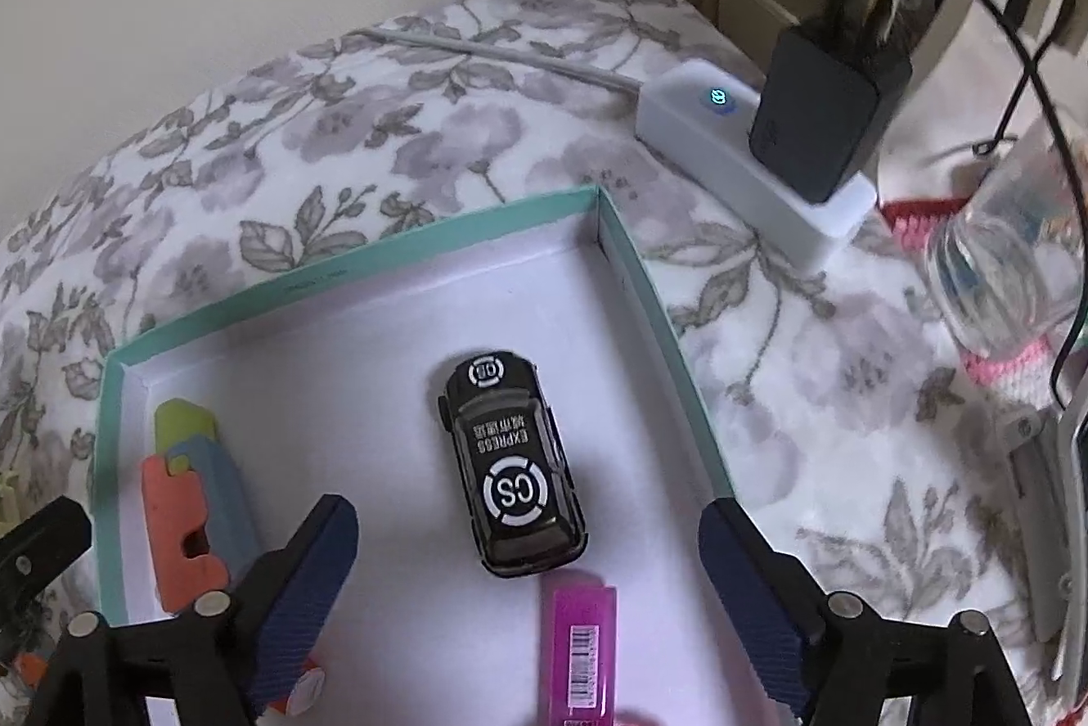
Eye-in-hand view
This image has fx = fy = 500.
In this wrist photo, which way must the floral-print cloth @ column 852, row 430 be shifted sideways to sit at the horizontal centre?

left

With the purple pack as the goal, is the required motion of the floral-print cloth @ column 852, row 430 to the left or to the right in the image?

left

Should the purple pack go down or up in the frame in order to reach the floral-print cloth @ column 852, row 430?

up

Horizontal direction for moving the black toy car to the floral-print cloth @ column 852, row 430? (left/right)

right

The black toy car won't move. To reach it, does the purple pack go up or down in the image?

up

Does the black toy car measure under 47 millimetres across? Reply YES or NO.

YES

